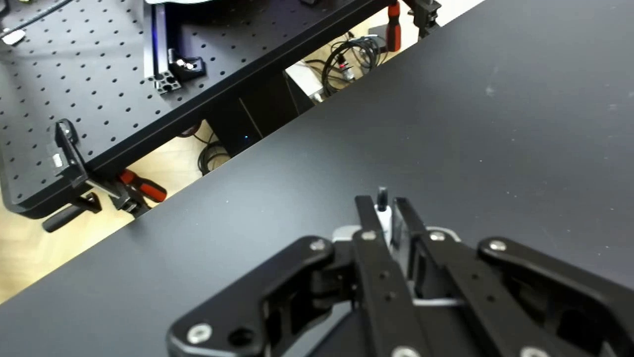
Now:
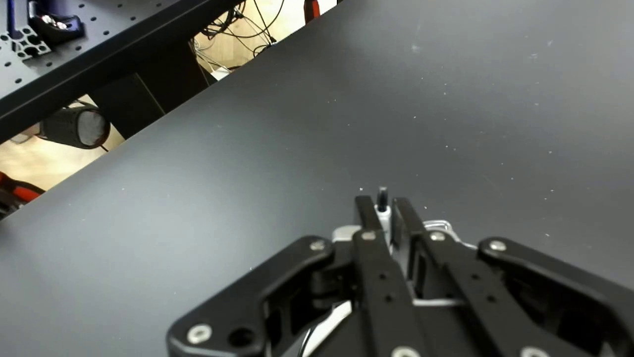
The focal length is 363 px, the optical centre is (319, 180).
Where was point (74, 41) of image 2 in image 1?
[198, 79]
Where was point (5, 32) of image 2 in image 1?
[151, 75]
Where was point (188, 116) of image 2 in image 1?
[280, 142]
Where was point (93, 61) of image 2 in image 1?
[210, 96]
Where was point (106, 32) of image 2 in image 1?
[222, 73]
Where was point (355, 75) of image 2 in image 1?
[428, 114]
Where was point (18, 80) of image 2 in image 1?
[157, 111]
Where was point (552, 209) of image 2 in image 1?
[606, 265]
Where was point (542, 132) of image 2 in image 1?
[609, 187]
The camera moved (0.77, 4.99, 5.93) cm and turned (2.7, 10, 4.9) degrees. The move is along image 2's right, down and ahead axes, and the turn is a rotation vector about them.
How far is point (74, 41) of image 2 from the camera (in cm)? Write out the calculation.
In image 1: (198, 79)
Lens distortion: small
Without the rotation = (198, 79) rotated by (-2.7, -10, -4.9) degrees = (116, 104)
Shift in y = 104 - 41 = 63 px
Pixels from centre = 104 - 180 = -76 px
Depth = (focal length · move down - pixels from centre · move ahead) / shift = (363 · 4.99 - (-76) · 5.93) / 63 = (1811.37 - (-450.68)) / 63 = 2262.05 / 63 = 35.9 cm
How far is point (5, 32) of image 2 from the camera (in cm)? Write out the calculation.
In image 1: (151, 75)
Lens distortion: small
Without the rotation = (151, 75) rotated by (-2.7, -10, -4.9) degrees = (60, 102)
Shift in y = 102 - 32 = 70 px
Pixels from centre = 102 - 180 = -78 px
Depth = (focal length · move down - pixels from centre · move ahead) / shift = (363 · 4.99 - (-78) · 5.93) / 70 = (1811.37 - (-462.54)) / 70 = 2273.91 / 70 = 32.5 cm
